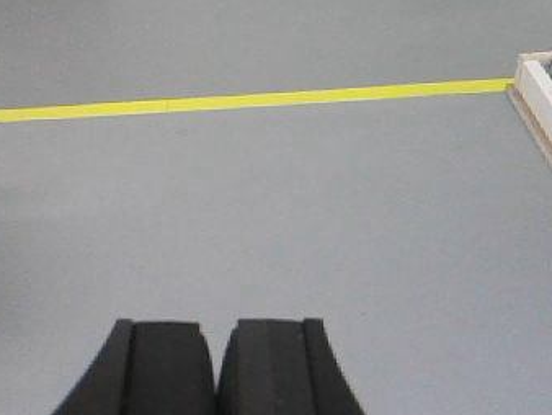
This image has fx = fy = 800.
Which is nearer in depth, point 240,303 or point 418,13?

Point 240,303.

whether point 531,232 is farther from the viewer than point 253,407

Yes.

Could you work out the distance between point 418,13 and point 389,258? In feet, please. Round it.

Roughly 3 feet.

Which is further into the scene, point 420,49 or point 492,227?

Point 420,49.

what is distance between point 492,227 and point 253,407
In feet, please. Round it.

Roughly 5 feet.

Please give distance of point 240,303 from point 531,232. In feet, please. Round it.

Roughly 2 feet.

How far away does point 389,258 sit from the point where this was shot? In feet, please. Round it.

Roughly 5 feet.

